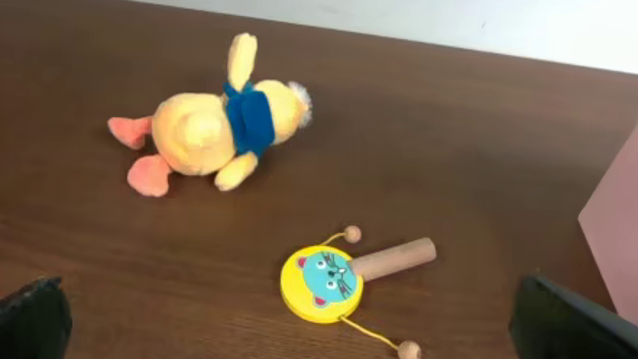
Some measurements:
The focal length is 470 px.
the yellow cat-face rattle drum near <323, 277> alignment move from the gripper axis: 0.018 m right, 0.128 m down
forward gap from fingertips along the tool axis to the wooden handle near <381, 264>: 0.159 m
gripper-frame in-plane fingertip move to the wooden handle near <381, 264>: 0.055 m right, 0.130 m down
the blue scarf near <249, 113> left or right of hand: Left
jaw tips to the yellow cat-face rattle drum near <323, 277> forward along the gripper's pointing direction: 0.146 m
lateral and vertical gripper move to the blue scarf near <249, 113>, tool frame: 0.032 m left, 0.066 m down
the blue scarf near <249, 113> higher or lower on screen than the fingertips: Higher
